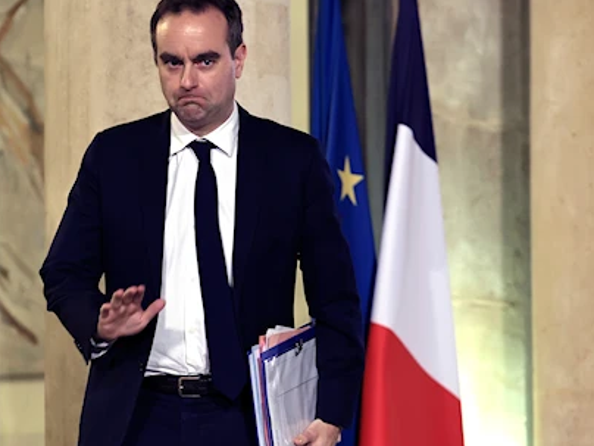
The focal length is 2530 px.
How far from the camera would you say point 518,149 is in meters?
11.2

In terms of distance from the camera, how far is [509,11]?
37.1 ft

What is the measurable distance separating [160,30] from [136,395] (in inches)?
33.2

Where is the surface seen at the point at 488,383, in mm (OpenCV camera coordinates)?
(824, 688, 10889)

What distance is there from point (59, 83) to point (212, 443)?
3.32 m

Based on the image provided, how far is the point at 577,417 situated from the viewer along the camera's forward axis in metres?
9.15

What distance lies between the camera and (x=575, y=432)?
913cm

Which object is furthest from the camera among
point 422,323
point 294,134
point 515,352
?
point 515,352

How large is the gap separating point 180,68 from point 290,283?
62 cm

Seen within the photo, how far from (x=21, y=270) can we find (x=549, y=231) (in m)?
3.59

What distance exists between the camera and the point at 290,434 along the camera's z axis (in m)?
5.54

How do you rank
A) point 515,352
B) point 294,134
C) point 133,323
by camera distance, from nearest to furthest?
point 133,323 < point 294,134 < point 515,352

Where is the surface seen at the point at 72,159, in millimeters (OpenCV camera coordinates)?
(-752, -212, 8482)

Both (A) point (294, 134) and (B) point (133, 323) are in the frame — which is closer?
(B) point (133, 323)

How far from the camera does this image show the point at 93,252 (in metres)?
5.78

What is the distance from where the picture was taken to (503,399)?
10.9 metres

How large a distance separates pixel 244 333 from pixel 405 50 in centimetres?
374

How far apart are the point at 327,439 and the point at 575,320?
12.1ft

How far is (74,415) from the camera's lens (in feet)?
27.7

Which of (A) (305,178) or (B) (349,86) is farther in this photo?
(B) (349,86)

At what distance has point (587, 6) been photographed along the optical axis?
30.4 ft

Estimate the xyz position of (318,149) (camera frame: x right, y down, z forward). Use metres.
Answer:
(0.05, -0.18, 6.09)

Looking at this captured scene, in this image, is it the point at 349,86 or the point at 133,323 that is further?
the point at 349,86
